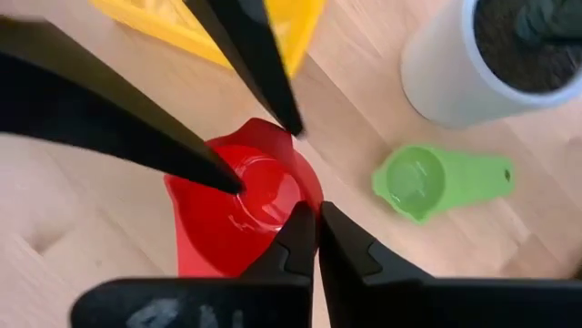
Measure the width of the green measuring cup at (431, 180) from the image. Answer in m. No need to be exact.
~0.05 m
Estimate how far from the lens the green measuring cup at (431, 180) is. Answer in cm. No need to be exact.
~22 cm
